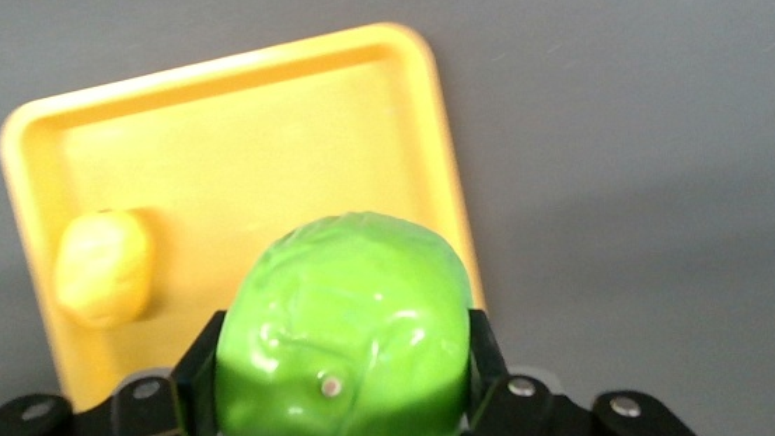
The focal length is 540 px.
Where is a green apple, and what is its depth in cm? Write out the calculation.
Position in the image: (342, 351)
Opposite edges: (217, 349), (468, 349)
Size in the image = 468 - 217 = 251 px
True size ≈ 6.0 cm
Depth = focal length * true size / size in the image = 540 * 6.0 / 251 = 12.9 cm
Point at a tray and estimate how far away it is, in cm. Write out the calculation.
Position in the image: (258, 135)
Opposite edges: (29, 263), (453, 152)
Size in the image = sqrt((453 - 29)^2 + (263 - 152)^2) = 438 px
True size ≈ 32.7 cm
Depth = focal length * true size / size in the image = 540 * 32.7 / 438 = 40.3 cm
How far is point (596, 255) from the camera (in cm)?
42.0
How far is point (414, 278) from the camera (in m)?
0.131
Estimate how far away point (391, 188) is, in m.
0.424
